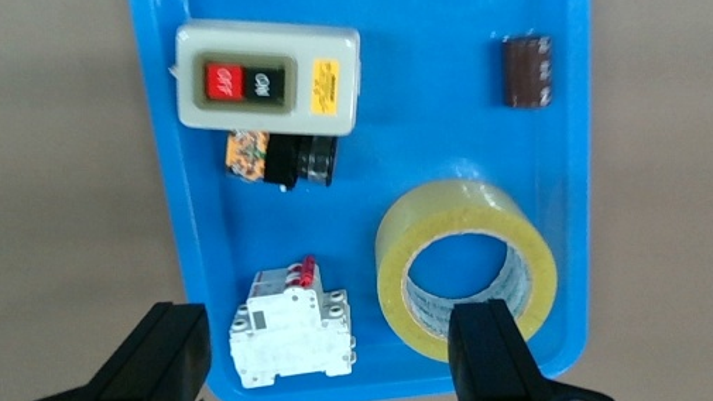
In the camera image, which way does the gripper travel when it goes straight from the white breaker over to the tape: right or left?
right
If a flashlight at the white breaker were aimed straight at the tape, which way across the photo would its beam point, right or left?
right
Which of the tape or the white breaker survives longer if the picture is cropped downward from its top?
the white breaker
